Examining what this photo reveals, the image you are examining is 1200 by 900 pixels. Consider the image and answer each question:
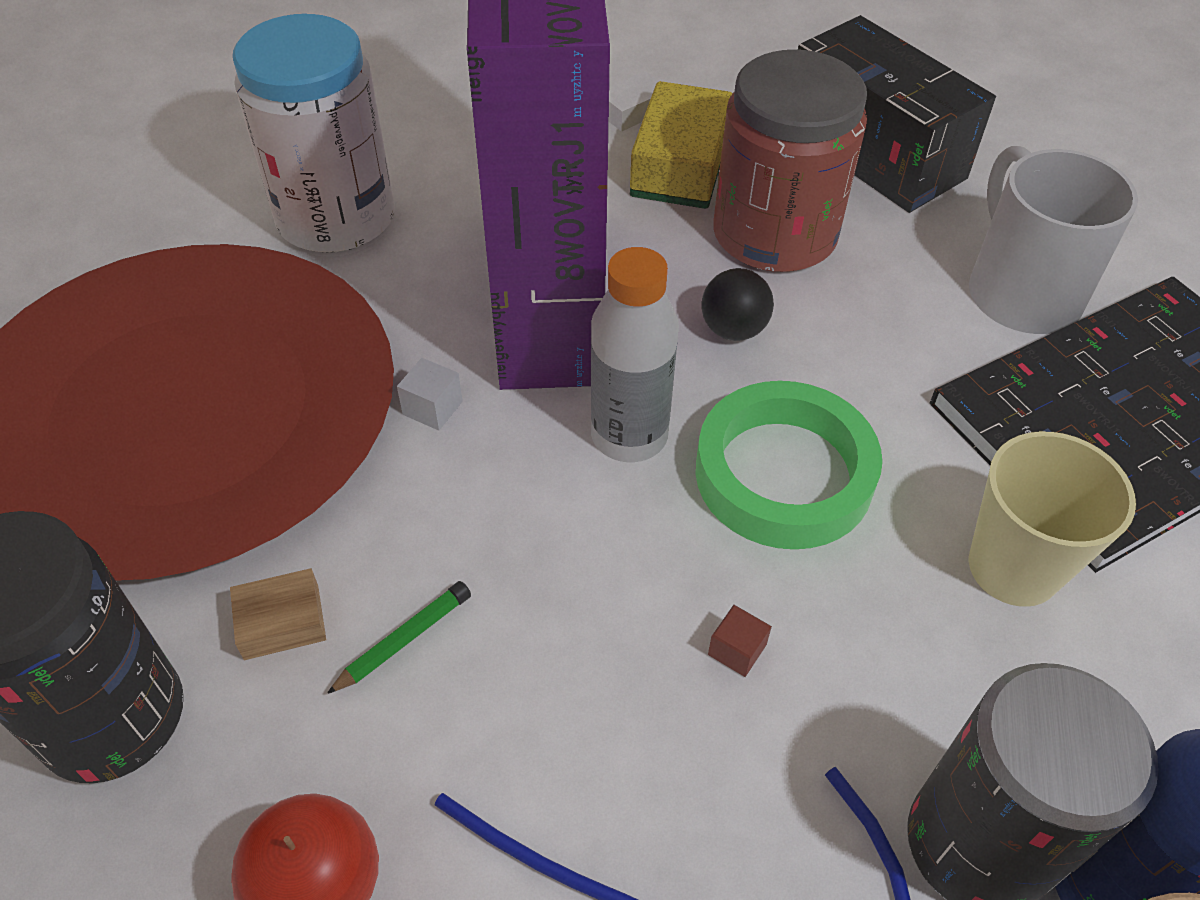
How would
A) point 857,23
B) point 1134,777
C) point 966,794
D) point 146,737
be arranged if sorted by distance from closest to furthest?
point 1134,777 < point 966,794 < point 146,737 < point 857,23

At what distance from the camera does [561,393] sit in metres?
0.666

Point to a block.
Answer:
[630, 100]

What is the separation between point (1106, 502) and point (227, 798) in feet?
1.495

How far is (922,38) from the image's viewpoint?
0.911 meters

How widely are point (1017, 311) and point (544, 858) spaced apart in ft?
1.472

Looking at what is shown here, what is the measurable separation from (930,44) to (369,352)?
0.558 m

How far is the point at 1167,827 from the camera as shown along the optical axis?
1.307 ft

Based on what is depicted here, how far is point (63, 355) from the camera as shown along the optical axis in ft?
2.201

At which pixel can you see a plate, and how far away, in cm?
[189,403], 65.3 cm

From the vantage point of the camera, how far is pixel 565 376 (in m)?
0.660

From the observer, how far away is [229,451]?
63.1 centimetres

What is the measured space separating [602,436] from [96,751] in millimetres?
303

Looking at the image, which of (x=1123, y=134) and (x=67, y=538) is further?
(x=1123, y=134)

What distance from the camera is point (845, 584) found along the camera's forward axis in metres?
0.585

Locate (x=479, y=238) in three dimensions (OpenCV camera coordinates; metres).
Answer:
(-0.084, -0.147, 0.752)

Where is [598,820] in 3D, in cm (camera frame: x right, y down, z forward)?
(-0.1, 17.3, 50.5)

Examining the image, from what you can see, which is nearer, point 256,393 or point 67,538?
point 67,538

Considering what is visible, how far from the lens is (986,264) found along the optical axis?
27.38 inches
